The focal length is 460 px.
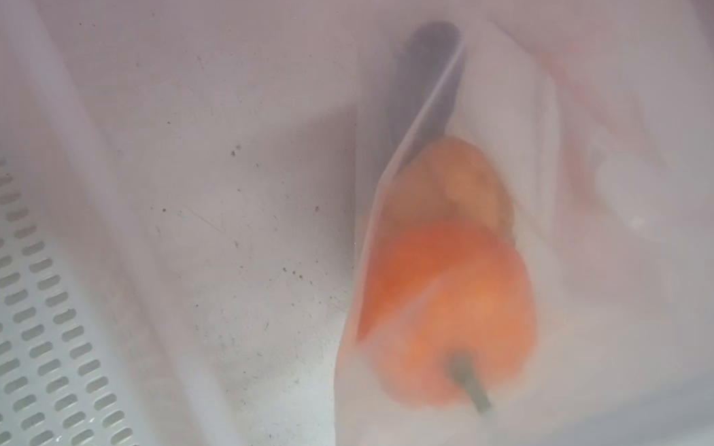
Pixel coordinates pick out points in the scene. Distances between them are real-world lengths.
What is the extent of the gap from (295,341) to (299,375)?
0.02 m

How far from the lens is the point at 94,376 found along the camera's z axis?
23.6cm

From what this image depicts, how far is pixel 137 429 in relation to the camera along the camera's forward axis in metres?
0.24

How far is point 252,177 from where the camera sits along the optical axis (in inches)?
11.38

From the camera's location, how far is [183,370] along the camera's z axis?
0.530 ft

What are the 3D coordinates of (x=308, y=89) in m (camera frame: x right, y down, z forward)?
(-0.034, -0.086, 0.314)

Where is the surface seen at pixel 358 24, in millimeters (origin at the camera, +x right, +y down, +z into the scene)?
(0, -137, 336)

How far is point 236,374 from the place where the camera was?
265mm

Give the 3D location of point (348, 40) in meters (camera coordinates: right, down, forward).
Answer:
(-0.007, -0.124, 0.331)

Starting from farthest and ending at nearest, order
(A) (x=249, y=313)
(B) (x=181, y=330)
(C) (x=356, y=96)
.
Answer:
1. (C) (x=356, y=96)
2. (A) (x=249, y=313)
3. (B) (x=181, y=330)

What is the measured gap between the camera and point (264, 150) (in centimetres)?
29.5

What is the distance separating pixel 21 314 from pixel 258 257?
0.418ft

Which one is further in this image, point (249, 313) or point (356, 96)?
point (356, 96)

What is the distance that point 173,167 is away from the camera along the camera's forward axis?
273 millimetres

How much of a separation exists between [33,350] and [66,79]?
143mm

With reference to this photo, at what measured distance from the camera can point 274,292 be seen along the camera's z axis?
28.1cm

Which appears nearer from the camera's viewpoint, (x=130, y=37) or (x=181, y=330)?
(x=181, y=330)

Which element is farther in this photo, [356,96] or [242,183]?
[356,96]

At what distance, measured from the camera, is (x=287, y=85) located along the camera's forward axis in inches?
12.16

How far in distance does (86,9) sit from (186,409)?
0.784 feet

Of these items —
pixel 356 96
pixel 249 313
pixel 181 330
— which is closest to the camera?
pixel 181 330

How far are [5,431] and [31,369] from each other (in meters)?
0.03

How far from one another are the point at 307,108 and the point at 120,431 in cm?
21.2
